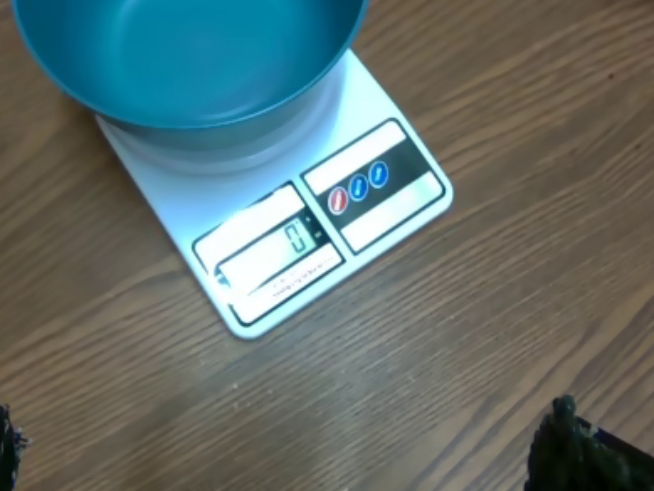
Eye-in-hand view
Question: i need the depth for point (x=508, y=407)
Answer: 12.2 in

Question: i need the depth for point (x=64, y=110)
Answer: 13.1 in

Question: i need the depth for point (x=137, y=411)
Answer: 11.5 in

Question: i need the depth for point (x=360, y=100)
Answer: 12.8 in

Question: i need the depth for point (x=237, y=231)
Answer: 11.8 in

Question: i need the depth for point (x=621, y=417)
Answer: 12.4 in

